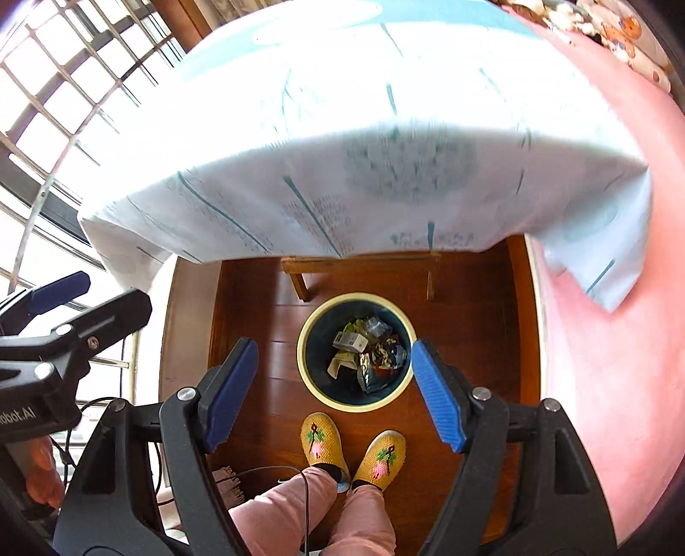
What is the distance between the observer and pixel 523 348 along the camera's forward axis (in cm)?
47.9

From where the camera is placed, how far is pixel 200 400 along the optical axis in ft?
0.23

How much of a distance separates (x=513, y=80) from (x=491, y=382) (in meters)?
0.72

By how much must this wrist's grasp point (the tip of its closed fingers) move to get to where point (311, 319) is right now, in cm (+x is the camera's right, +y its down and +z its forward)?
(-5.3, 7.3, 41.4)

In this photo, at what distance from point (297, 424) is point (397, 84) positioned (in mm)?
832

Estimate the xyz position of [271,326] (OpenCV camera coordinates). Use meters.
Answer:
(-0.209, 0.193, 0.827)

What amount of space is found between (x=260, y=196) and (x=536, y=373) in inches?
22.75

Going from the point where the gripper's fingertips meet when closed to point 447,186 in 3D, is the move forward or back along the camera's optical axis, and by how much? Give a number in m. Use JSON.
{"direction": "forward", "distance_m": 0.034}

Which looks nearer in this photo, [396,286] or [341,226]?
[341,226]

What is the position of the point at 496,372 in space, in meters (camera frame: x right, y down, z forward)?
(0.451, 0.296, 0.598)

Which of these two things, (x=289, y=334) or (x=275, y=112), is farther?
(x=289, y=334)

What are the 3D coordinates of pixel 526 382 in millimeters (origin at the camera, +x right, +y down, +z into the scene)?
(436, 263, 442)

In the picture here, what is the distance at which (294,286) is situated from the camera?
774 mm

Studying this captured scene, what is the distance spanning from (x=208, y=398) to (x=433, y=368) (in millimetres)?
83

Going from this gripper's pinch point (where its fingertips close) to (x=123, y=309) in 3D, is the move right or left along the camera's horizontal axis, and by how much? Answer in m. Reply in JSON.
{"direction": "left", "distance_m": 0.094}

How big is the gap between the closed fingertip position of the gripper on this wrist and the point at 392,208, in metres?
0.11

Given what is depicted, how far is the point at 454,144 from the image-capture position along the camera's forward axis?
0.13 meters

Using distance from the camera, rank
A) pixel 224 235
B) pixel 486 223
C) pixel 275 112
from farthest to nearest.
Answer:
pixel 224 235 → pixel 486 223 → pixel 275 112

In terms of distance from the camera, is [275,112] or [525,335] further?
[525,335]

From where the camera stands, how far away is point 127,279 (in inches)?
13.90

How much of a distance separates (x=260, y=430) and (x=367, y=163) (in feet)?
2.81

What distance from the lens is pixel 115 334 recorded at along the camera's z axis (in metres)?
0.08

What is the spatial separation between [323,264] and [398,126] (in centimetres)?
53.1

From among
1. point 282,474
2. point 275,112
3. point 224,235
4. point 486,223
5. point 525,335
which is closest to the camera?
point 275,112

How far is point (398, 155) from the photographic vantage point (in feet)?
0.48

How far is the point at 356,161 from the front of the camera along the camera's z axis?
0.15 m

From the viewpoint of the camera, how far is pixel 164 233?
10.43 inches
